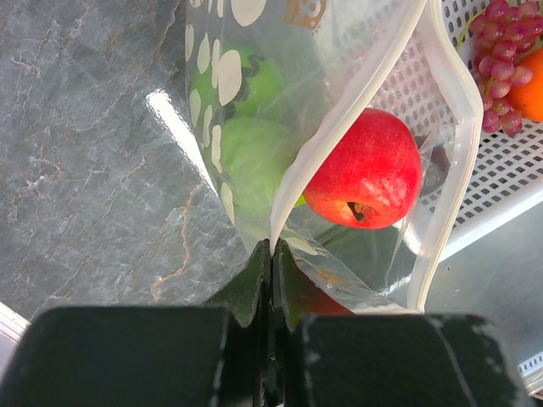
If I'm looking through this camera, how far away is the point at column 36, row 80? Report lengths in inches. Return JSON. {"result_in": 11.5}
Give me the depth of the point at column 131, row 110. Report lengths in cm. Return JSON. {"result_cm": 31.7}
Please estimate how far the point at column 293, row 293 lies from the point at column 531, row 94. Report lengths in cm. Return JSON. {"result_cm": 37.2}
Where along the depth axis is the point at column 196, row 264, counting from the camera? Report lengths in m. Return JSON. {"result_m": 0.399}
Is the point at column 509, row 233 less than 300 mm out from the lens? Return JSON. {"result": false}
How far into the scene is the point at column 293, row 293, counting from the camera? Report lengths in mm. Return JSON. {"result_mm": 88}
